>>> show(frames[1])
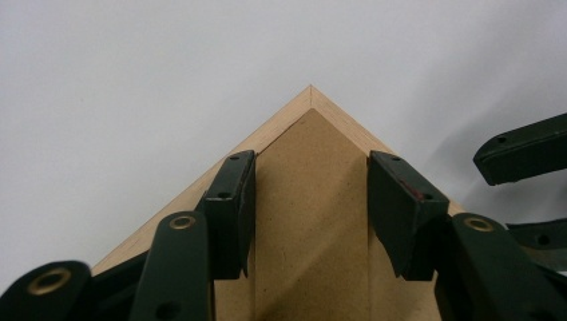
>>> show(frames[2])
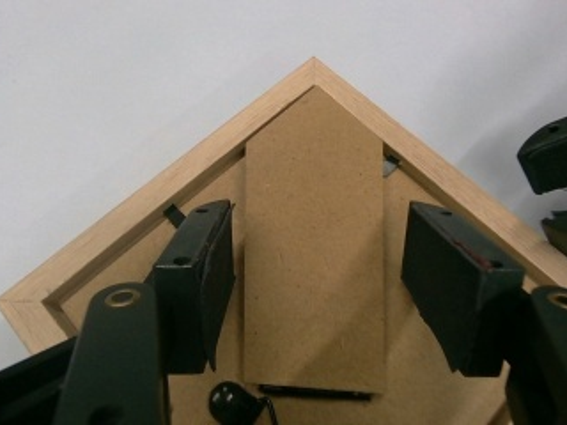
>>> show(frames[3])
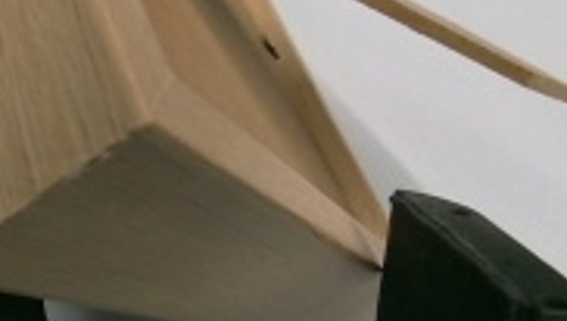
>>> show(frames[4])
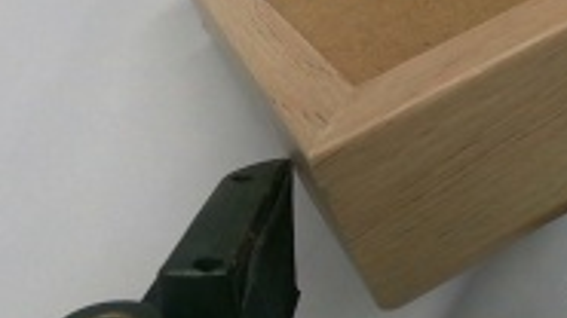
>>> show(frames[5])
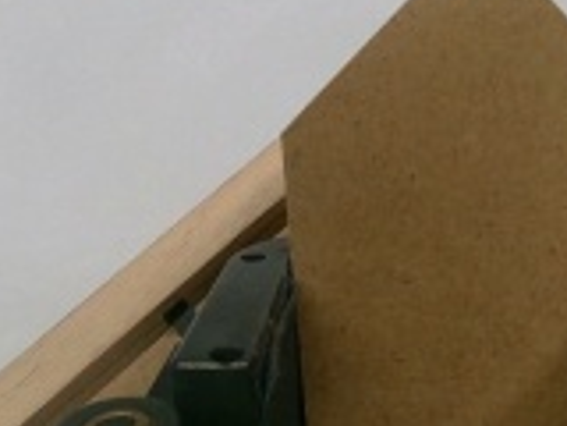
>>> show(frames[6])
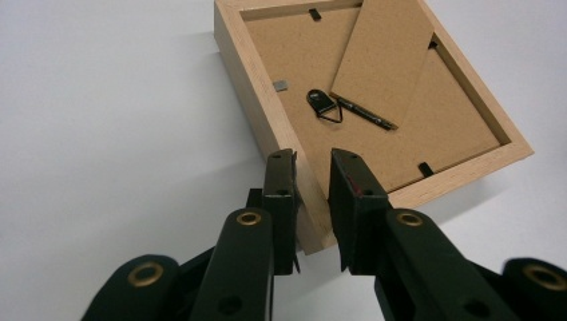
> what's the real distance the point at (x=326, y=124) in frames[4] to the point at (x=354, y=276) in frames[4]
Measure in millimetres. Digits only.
86
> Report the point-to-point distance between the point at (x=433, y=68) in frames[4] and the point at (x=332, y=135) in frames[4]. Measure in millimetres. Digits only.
13
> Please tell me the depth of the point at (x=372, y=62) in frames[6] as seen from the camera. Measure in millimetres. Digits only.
144
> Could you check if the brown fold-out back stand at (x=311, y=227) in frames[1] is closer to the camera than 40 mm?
no
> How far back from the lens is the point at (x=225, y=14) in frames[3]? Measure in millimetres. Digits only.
172
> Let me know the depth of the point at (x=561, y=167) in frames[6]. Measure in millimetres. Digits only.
187
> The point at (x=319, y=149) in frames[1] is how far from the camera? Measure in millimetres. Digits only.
101
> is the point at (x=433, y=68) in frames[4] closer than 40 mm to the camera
no
